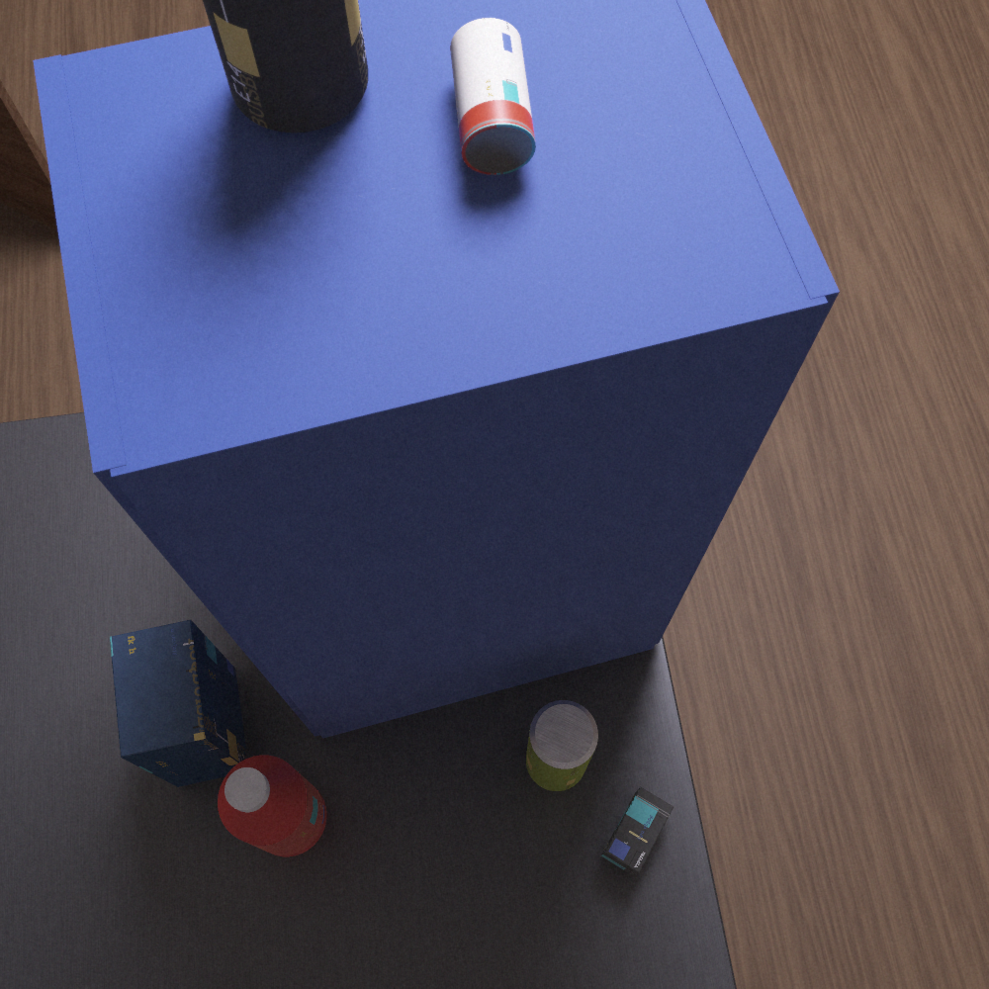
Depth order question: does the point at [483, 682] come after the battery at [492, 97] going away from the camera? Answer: yep
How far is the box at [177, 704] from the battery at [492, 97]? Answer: approx. 54.2 cm
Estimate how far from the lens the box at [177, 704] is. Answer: approx. 83.4 cm
